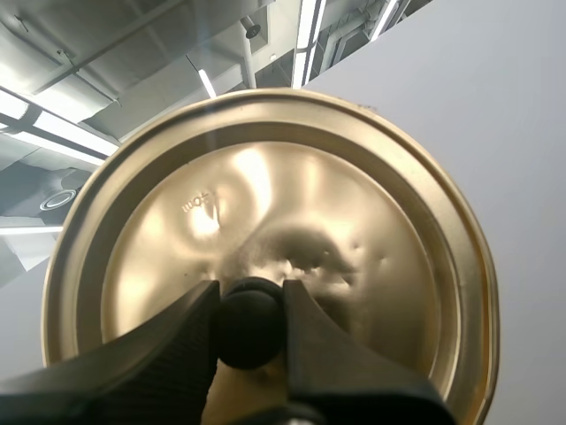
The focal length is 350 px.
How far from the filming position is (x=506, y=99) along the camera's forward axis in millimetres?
459

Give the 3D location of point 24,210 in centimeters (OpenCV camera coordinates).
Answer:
(-138.7, -0.6, 178.1)

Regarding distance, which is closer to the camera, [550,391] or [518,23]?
[550,391]

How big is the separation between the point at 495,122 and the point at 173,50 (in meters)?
1.622

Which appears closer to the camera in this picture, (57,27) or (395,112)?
(395,112)

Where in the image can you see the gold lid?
[353, 222]

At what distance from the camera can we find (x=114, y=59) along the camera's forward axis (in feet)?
5.104

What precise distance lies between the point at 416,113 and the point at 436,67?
80mm

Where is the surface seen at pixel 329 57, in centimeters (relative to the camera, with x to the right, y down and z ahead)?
(30.7, -118.0, 262.0)

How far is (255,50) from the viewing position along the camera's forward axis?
2.009m

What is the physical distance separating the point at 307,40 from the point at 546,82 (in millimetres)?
1433

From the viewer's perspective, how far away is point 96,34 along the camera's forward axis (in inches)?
54.86

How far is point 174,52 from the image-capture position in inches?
66.26

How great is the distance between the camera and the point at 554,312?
1.297 feet

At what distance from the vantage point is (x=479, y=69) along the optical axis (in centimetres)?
47.5

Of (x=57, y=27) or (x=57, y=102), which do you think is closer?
(x=57, y=27)

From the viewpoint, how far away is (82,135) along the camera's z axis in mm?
1261

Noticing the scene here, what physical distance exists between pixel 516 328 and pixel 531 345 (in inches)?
0.99
